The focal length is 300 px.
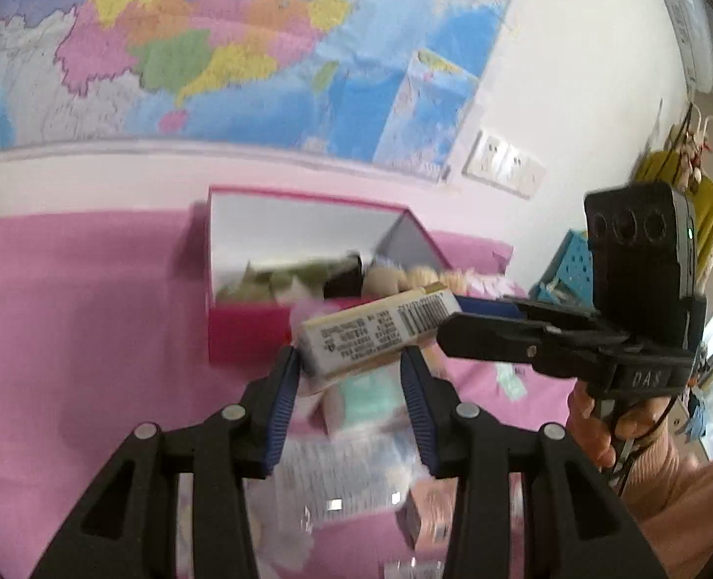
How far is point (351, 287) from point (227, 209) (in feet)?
0.577

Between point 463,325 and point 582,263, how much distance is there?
0.936m

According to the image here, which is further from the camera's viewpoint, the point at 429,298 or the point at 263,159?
the point at 263,159

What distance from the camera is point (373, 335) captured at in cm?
11.8

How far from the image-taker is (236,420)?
7.3 cm

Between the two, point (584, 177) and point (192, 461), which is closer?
point (192, 461)

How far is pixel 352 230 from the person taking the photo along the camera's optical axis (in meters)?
0.435

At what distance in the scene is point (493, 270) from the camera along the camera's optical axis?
2.229 feet

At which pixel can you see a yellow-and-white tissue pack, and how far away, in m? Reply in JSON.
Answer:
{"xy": [381, 334], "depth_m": 0.120}

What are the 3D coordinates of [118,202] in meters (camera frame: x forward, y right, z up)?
(0.291, -0.307, 0.110)

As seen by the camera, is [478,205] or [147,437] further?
[478,205]

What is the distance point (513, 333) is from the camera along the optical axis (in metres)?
0.110

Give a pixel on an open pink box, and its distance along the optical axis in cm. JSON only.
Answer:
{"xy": [243, 329], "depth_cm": 23.6}

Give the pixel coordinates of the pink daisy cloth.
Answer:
(76, 364)

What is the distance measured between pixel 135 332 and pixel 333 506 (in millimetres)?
252

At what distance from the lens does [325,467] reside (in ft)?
0.704

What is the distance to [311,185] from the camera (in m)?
0.399

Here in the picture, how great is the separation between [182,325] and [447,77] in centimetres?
47.1

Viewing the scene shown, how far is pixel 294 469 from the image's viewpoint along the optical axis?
20.4cm

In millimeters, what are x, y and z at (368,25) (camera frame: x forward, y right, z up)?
(261, 17, 316)
